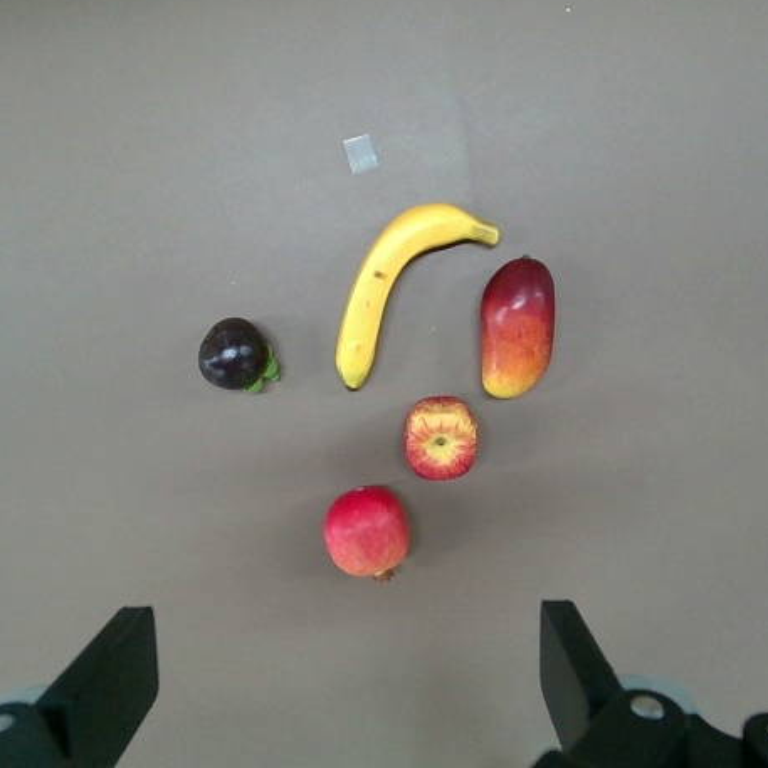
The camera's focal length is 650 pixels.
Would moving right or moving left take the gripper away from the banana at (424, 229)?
Left
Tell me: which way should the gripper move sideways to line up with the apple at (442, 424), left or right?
Right
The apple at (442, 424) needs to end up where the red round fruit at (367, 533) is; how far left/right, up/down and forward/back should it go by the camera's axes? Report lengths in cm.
6.4 cm to the left, 9.5 cm down, 1.0 cm forward
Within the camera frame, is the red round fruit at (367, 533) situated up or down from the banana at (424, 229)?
Down
